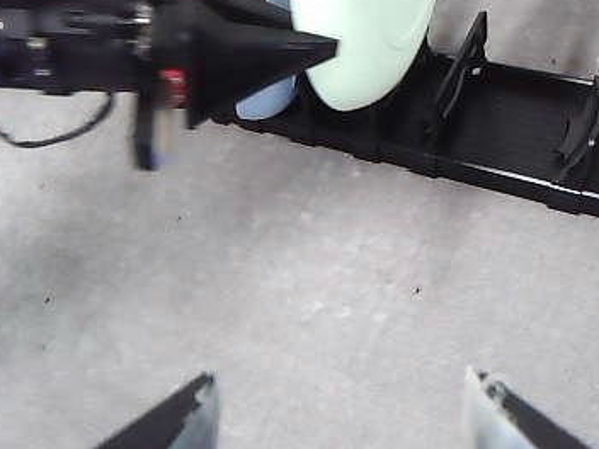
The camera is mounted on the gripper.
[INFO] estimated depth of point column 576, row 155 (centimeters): 54.8
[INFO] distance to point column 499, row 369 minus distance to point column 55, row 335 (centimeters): -10.9
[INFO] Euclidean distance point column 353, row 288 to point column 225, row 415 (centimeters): 12.9
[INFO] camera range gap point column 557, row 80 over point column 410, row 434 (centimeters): 9.8
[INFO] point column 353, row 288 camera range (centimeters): 56.6
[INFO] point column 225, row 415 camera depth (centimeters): 53.8
